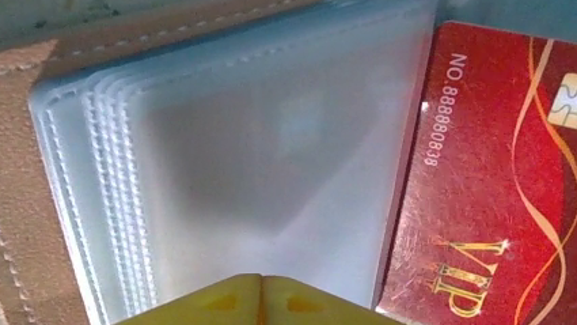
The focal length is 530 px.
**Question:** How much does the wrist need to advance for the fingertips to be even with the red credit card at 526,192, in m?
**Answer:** 0.020 m

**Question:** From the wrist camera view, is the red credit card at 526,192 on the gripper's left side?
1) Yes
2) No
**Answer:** 2) No

